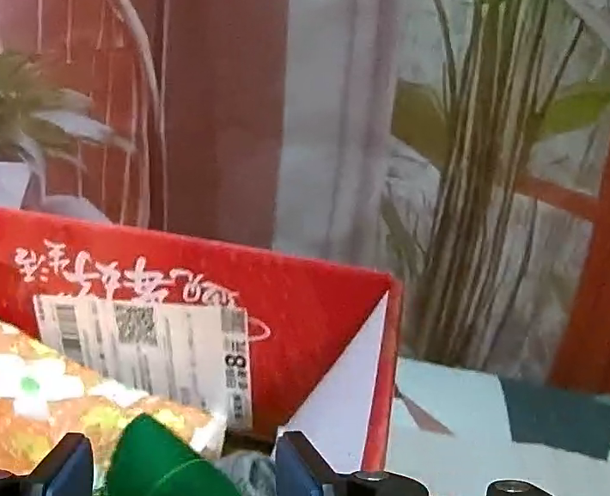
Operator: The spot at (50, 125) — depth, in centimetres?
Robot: 60.1
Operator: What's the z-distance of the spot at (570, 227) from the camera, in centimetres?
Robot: 53.1
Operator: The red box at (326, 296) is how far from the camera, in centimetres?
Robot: 32.7
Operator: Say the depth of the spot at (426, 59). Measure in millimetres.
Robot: 512
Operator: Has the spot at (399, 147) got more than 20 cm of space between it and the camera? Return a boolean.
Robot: true
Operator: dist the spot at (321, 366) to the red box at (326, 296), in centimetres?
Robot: 4.2
